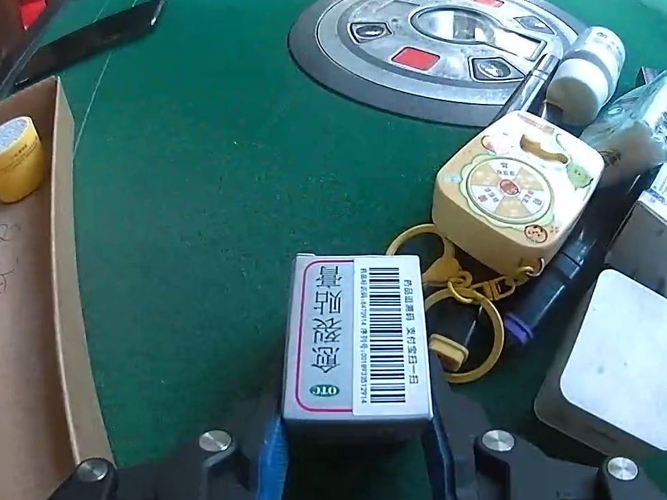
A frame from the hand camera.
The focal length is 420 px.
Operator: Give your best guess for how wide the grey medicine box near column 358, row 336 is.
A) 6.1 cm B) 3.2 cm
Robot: B) 3.2 cm
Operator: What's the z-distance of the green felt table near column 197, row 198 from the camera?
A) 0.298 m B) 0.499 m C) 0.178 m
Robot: C) 0.178 m
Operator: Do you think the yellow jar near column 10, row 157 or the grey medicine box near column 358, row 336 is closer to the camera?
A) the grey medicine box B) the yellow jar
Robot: A) the grey medicine box
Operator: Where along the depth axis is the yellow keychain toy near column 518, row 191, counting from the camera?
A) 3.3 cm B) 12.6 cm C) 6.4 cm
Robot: B) 12.6 cm
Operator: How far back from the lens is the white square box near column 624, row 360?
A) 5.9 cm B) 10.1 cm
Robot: B) 10.1 cm
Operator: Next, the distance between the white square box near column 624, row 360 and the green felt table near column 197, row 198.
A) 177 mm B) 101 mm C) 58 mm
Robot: A) 177 mm
